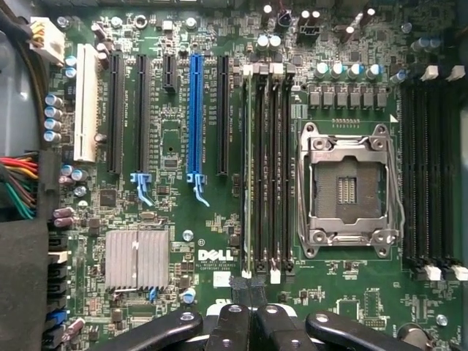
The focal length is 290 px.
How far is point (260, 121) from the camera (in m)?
0.22
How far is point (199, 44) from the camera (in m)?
0.22
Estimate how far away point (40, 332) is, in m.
0.19
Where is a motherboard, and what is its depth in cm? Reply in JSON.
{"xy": [236, 145], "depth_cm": 22.2}
